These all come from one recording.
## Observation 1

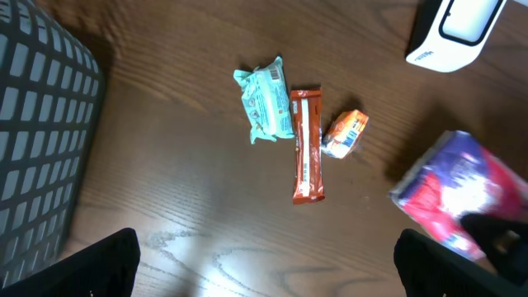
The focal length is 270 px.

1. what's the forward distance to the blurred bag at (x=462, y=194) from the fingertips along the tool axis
235 mm
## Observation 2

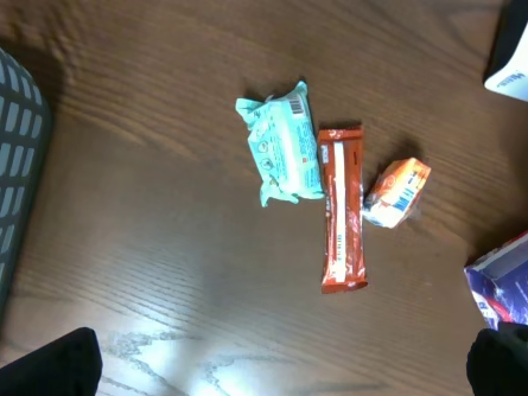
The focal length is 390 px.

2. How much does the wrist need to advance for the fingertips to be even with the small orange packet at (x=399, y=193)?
288 mm
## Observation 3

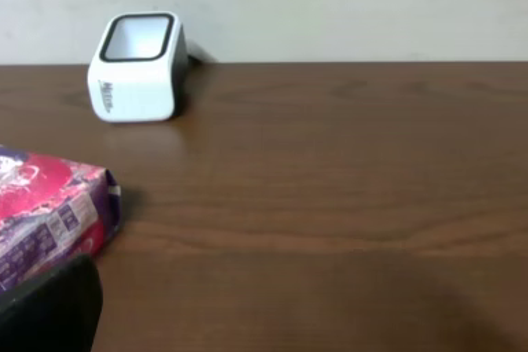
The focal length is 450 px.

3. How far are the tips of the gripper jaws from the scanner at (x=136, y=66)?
418 mm
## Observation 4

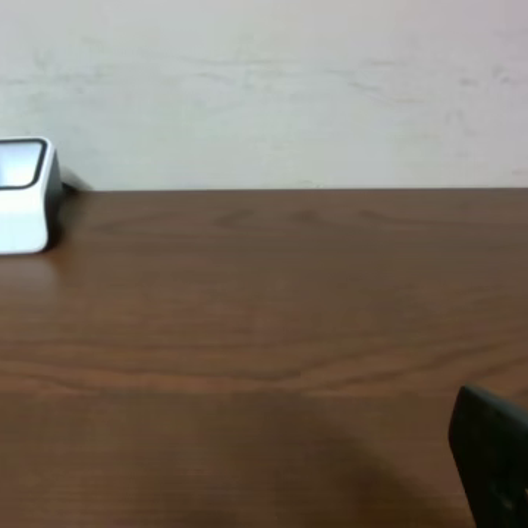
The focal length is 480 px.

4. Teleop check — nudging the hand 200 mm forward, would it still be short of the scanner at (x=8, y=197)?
yes
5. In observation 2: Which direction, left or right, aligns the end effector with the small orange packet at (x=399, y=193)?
right
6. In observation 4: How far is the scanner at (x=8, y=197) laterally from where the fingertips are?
189 mm to the left
